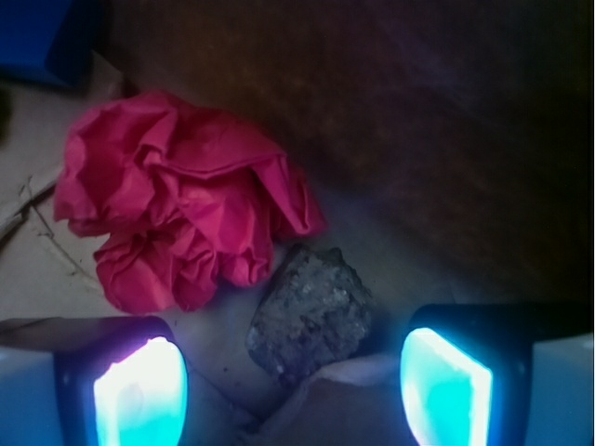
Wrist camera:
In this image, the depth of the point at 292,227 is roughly 2.9 inches.
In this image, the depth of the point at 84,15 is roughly 3.6 inches.
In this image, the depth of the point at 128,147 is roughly 2.5 inches.
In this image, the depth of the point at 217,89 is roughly 4.1 inches.
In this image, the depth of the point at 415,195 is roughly 3.7 inches.
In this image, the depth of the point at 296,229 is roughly 2.7 inches.
